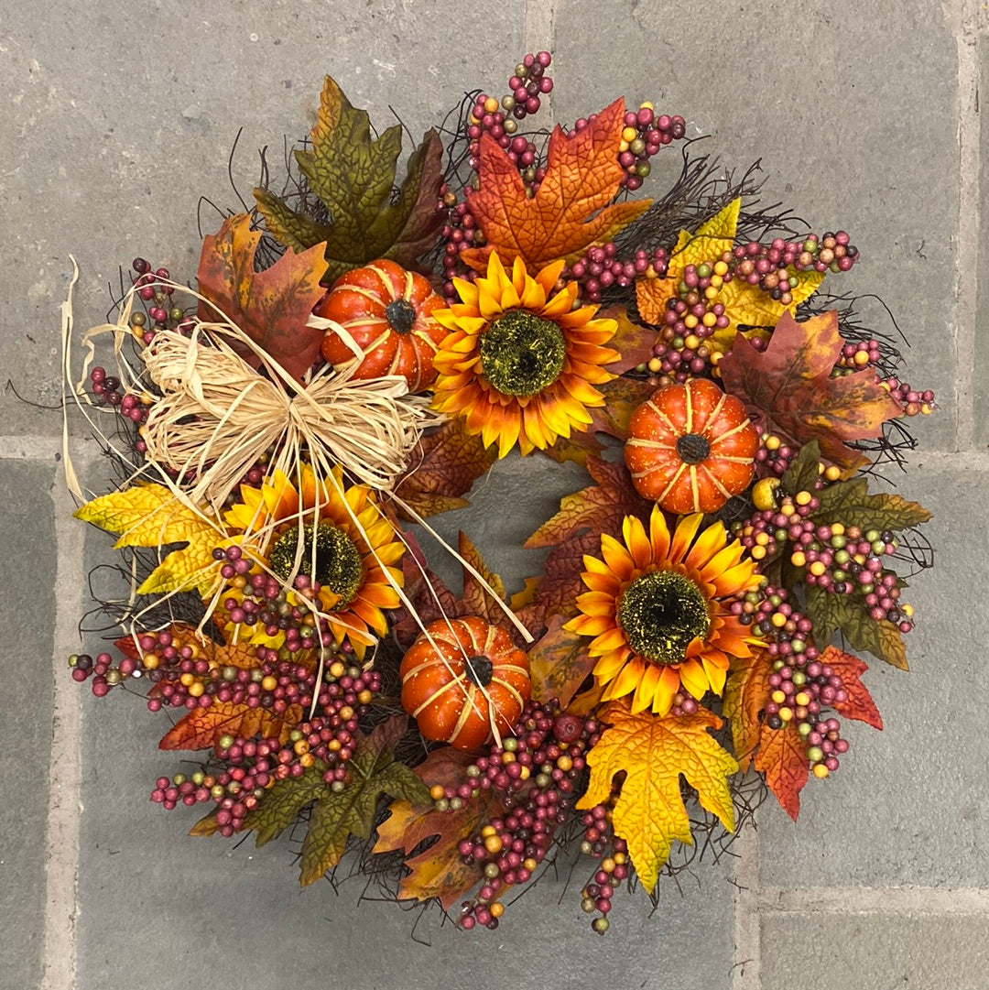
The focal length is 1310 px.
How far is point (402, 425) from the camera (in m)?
0.854
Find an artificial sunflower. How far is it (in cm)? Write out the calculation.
Position in the image: (664, 611)
Edge pixels: (633, 712), (696, 514)
Size in pixels = √((696 - 633)² + (712 - 514)²) = 208 px
True size ≈ 13.3 cm
Distance = focal length × true size / size in pixels = 1310 × 13.3 / 208 = 83.8 cm
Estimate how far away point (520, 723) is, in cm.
87.5
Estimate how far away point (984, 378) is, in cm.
98.1
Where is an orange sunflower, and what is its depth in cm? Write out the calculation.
Position in the image: (522, 358)
Edge pixels: (494, 252), (529, 451)
Size in pixels = √((529 - 494)² + (451 - 252)²) = 202 px
True size ≈ 12.7 cm
Distance = focal length × true size / size in pixels = 1310 × 12.7 / 202 = 82.4 cm
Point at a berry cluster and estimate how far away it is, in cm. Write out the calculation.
Position in the image: (523, 799)
Edge pixels: (465, 928), (559, 708)
Size in pixels = √((559 - 465)² + (928 - 708)²) = 239 px
True size ≈ 15.7 cm
Distance = focal length × true size / size in pixels = 1310 × 15.7 / 239 = 86.1 cm
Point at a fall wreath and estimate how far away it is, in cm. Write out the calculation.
Position in the image: (402, 431)
Edge pixels: (117, 545), (901, 455)
Size in pixels = √((901 - 117)² + (545 - 455)²) = 789 px
True size ≈ 51.9 cm
Distance = focal length × true size / size in pixels = 1310 × 51.9 / 789 = 86.2 cm
